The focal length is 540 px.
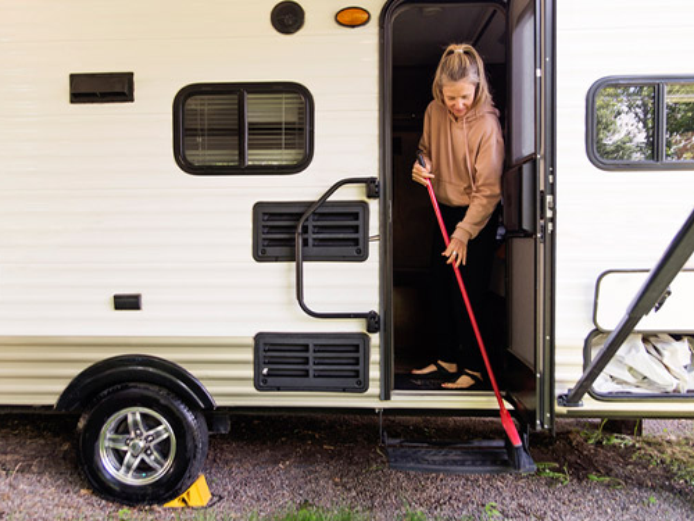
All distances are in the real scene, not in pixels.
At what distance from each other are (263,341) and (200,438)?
2.12 ft

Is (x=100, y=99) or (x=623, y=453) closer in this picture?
(x=100, y=99)

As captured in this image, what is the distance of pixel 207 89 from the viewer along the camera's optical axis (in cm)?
284

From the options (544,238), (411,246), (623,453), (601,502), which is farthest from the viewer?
(411,246)

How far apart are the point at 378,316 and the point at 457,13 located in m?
2.35

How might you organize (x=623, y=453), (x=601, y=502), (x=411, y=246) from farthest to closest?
(x=411, y=246), (x=623, y=453), (x=601, y=502)

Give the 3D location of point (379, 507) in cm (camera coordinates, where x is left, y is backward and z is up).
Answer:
(-18, -296, -134)

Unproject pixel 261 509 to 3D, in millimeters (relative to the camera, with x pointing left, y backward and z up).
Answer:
(466, -2946, -1354)

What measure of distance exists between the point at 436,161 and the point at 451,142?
161 mm

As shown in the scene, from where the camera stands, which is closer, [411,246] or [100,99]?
[100,99]

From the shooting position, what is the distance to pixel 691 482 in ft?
10.9

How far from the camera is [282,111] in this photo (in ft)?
9.41

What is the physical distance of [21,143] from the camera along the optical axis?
283 centimetres

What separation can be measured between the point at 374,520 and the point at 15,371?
2.09m

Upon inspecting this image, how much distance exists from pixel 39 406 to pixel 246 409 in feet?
3.82

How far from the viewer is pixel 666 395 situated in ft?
9.11

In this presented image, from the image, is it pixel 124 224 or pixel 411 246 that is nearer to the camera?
pixel 124 224

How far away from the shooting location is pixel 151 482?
9.52ft

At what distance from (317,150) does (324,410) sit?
140cm

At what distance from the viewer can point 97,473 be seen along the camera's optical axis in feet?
9.50

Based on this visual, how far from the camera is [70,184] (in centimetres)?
284

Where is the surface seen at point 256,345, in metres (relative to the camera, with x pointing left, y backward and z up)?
(0.48, -2.86, -0.45)

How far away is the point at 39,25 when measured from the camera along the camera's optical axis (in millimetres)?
2812
